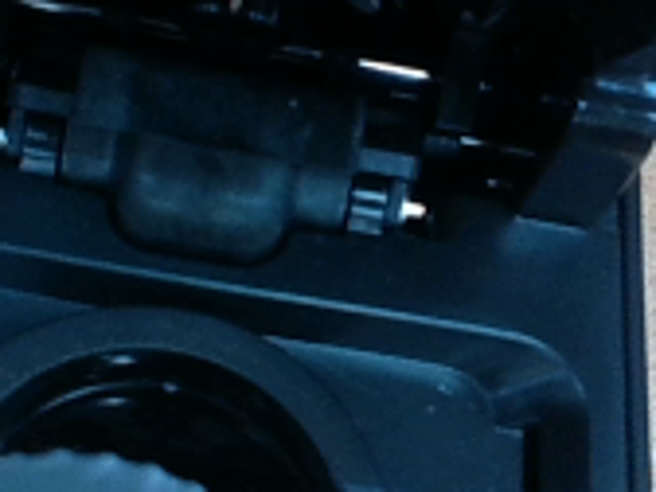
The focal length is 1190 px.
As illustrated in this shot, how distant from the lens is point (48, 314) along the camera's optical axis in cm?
15.3

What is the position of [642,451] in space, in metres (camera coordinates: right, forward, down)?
(0.038, 0.150, 0.025)

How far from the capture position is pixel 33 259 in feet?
0.484

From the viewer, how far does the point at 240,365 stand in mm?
146

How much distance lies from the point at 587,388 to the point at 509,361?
1.0 centimetres

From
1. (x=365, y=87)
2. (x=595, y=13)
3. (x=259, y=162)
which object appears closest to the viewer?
(x=595, y=13)

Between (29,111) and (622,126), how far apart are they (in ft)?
0.241

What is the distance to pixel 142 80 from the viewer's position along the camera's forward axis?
12.5 centimetres

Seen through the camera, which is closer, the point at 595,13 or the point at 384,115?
the point at 595,13

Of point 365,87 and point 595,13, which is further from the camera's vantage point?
point 365,87

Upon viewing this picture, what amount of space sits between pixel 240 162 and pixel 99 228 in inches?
0.78

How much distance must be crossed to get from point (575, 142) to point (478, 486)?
0.147ft

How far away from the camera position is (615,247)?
0.162 m

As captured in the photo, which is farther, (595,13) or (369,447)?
(369,447)

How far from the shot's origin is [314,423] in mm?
144

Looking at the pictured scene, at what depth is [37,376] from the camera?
0.462 ft

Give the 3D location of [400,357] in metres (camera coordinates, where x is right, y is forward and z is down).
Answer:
(0.010, 0.159, 0.015)

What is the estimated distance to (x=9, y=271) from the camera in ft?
0.492

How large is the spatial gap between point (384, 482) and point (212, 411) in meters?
0.023

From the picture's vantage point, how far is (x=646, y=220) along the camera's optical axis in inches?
19.48

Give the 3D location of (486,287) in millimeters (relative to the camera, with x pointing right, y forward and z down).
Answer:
(20, 156, 5)

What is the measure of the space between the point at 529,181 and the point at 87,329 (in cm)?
6.0

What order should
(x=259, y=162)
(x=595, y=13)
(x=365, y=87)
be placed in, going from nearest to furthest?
(x=595, y=13)
(x=259, y=162)
(x=365, y=87)
